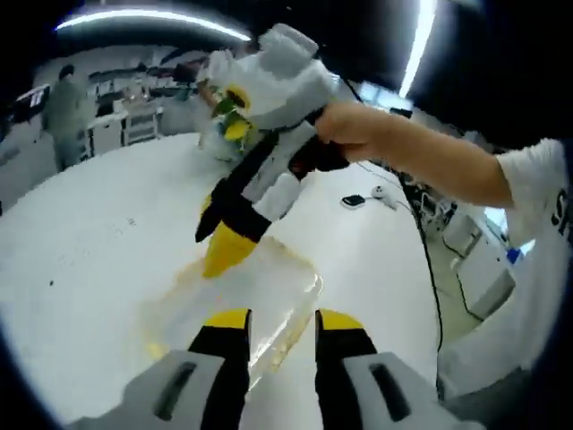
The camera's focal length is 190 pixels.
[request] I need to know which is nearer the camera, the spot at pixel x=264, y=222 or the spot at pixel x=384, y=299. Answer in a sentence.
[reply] It looks like the spot at pixel x=264, y=222 is nearer.
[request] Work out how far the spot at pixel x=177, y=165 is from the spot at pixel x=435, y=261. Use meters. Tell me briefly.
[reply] Looks like 2.567 m.
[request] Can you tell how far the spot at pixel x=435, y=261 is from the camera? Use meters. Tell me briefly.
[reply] Somewhere near 1.706 m.
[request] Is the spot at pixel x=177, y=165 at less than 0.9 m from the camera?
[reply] yes
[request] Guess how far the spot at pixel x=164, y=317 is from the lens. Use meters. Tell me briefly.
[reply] Roughly 0.175 m from the viewpoint.
